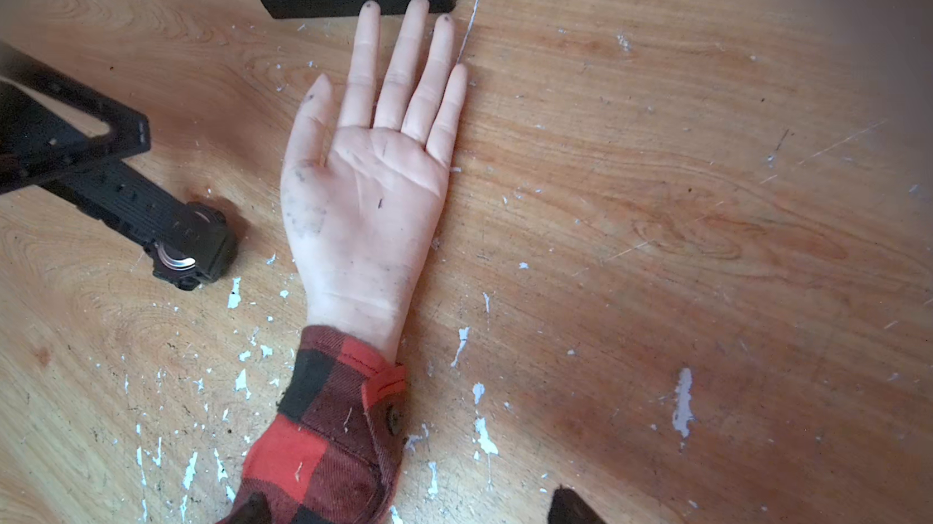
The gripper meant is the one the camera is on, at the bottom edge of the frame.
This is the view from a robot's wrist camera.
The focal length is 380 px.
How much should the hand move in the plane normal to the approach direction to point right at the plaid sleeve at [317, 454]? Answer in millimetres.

41 mm left and 37 mm down

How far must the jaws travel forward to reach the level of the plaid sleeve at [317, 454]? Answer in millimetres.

51 mm

